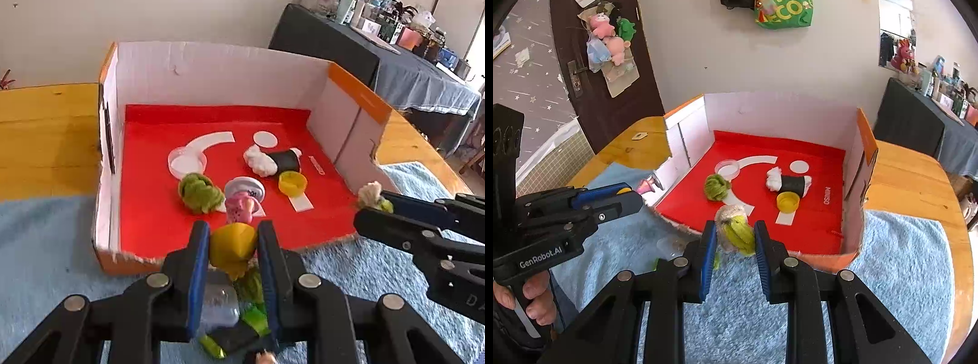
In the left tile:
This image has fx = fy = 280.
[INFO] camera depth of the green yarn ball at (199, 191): 24.4 centimetres
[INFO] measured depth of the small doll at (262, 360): 15.1 centimetres
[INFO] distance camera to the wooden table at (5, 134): 28.3 centimetres
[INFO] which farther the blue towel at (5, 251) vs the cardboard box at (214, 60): the cardboard box
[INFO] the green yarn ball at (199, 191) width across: 4.2 centimetres
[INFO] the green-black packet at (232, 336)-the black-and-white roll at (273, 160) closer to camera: the green-black packet
